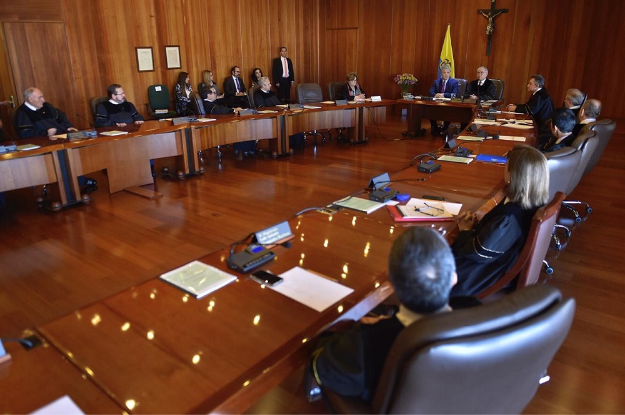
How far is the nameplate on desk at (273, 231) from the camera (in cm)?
203.9
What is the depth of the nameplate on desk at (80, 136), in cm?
459.0
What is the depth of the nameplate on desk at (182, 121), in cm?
530.1
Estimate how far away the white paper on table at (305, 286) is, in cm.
164.3
